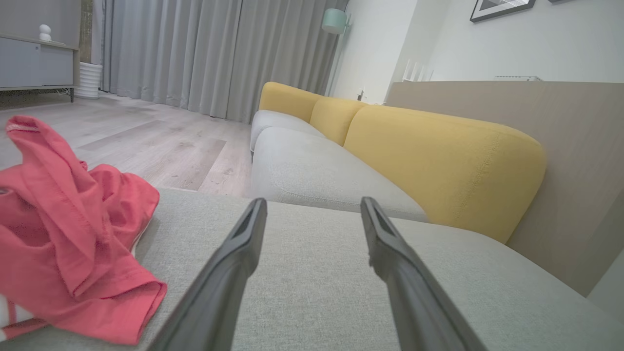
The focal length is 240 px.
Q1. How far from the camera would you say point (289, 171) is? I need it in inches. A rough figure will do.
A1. About 29 in from the camera.

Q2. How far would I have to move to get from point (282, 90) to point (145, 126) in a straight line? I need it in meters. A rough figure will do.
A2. About 1.41 m, straight-line.

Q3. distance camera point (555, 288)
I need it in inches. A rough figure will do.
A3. 17 in or so.

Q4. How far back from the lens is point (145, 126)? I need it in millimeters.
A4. That's 2052 mm.

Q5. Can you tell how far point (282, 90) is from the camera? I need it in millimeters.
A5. Point (282, 90) sits about 2690 mm away.

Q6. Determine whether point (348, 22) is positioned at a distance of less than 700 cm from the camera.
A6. yes

